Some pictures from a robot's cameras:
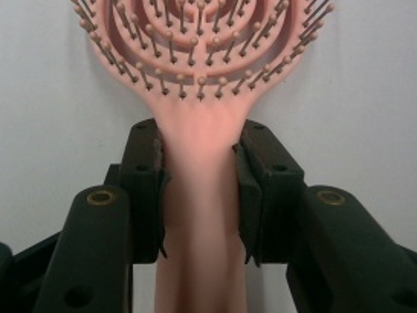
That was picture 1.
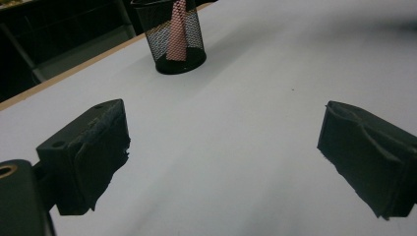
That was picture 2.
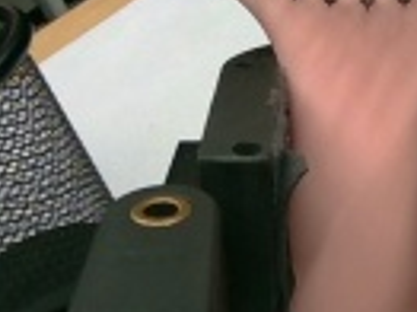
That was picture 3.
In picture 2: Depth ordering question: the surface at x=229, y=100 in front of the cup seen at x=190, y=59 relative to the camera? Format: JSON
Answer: {"value": true}
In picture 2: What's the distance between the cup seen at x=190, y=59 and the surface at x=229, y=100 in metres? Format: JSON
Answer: {"value_m": 0.105}
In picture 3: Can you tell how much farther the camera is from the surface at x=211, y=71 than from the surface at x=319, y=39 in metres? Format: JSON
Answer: {"value_m": 0.261}
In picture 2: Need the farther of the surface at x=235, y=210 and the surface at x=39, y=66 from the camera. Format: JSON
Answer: {"value": "surface at x=39, y=66"}
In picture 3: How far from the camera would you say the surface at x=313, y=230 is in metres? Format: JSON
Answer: {"value_m": 0.092}
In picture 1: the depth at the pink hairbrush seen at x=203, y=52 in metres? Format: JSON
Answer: {"value_m": 0.090}
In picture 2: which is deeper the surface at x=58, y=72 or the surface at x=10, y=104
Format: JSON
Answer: {"value": "surface at x=58, y=72"}
